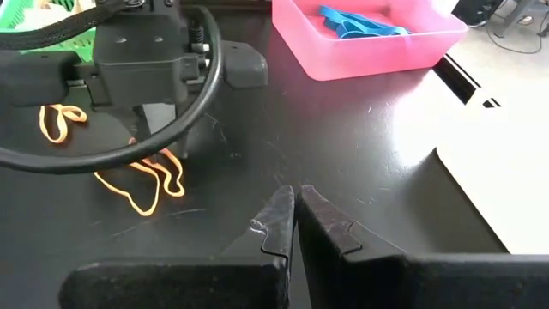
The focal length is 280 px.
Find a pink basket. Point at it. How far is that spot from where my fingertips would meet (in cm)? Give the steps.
Where the fingertips would meet: at (299, 200), depth ≈ 10.9 cm
Pink basket: at (334, 58), depth ≈ 35.2 cm
Ahead = object depth − fingertip depth = 35.2 − 10.9 = 24.3 cm
Right of the fingertips ≈ 6.8 cm
Down from the fingertips ≈ -13.7 cm
Distance = √(ahead² + right² + down²) = √(24.3² + 6.8² + (-13.7)²) = 28.7 cm
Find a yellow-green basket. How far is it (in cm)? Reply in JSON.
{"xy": [79, 44], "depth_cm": 30.4}
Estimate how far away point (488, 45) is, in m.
2.366
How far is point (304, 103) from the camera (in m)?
0.352
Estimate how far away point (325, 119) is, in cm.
34.0
